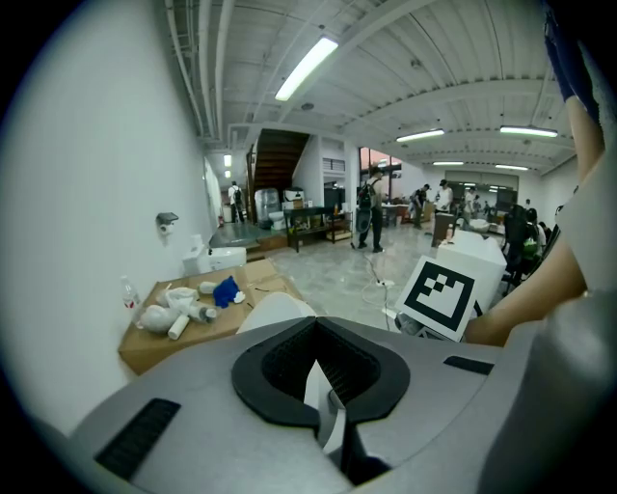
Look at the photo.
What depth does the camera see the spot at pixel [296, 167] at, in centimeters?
Approximately 414.6 cm.

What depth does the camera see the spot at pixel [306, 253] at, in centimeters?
Approximately 286.3 cm.

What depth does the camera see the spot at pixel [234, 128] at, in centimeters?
Approximately 226.8 cm.

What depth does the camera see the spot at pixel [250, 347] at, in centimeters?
Approximately 6.2 cm.

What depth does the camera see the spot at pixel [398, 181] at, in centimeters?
Approximately 463.0 cm.

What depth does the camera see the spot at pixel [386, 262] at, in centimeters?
Approximately 221.9 cm.

